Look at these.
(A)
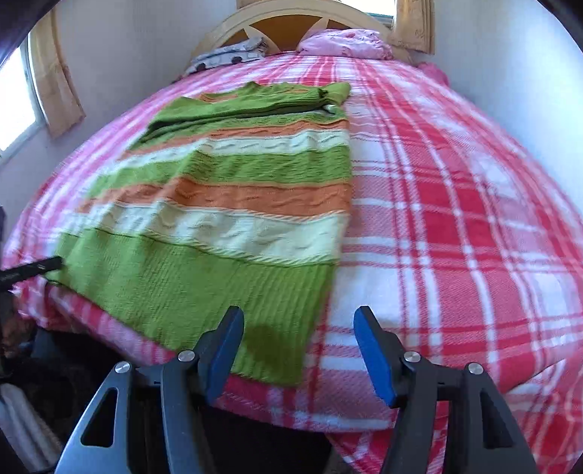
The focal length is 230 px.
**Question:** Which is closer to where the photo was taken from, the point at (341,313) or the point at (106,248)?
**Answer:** The point at (341,313)

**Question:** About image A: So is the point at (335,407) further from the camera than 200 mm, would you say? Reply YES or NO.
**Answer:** NO

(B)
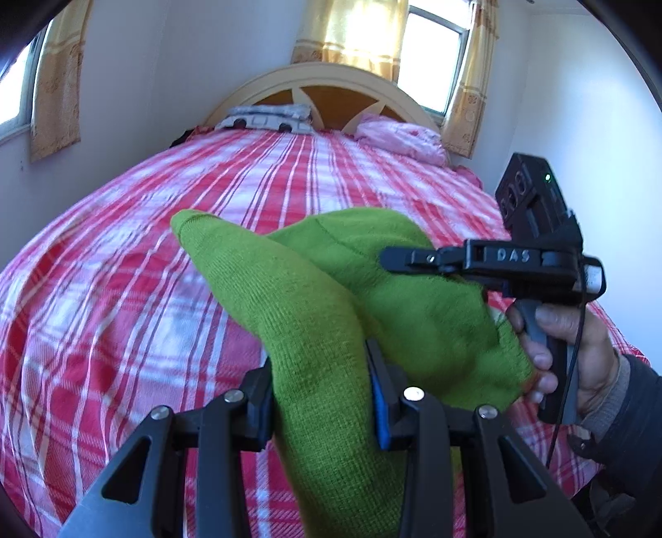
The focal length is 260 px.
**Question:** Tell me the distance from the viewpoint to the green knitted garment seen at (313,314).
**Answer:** ~114 mm

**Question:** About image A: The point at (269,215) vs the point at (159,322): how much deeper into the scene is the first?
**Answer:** ~48 mm

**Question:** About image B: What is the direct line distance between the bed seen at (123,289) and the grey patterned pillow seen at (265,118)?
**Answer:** ~1381 mm

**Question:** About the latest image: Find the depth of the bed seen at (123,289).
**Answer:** ~208 mm

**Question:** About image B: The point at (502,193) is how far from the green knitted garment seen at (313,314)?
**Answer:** ~207 mm

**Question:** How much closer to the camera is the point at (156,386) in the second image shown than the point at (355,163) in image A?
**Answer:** 60 mm

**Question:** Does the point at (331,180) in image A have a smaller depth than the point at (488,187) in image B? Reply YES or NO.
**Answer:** YES

